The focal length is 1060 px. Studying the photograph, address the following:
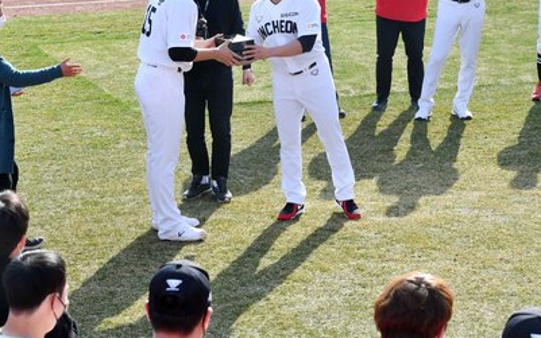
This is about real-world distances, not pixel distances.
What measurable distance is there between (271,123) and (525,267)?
4.51m

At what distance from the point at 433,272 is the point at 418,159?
282cm

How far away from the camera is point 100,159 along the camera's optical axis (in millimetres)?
10855

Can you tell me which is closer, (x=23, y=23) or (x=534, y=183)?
(x=534, y=183)

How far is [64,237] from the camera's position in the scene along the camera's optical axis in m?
9.00

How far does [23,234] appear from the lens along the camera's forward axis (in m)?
4.80

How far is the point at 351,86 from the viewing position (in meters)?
13.4

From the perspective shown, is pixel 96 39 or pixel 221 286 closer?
pixel 221 286

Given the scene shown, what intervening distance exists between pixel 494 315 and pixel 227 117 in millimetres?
3492

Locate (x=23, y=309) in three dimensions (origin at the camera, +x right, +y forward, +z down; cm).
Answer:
(-98, 422, 56)

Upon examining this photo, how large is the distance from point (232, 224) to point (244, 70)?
150 cm

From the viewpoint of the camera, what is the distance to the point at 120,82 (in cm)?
1345

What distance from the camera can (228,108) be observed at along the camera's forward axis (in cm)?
997

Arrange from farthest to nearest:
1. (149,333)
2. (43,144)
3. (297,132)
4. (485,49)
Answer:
(485,49) → (43,144) → (297,132) → (149,333)

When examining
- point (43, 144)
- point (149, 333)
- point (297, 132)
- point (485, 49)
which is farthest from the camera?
point (485, 49)

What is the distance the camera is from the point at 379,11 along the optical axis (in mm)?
12717

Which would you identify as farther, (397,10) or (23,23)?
(23,23)

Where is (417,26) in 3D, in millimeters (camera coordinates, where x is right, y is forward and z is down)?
(1737, 12613, -1690)

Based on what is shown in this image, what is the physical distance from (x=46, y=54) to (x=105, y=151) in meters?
4.03

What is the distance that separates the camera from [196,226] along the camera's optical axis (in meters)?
9.10

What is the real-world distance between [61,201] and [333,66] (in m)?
5.58

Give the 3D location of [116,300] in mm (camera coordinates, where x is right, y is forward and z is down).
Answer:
(-1134, 7817, 975)

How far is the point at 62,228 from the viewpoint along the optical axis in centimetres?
921
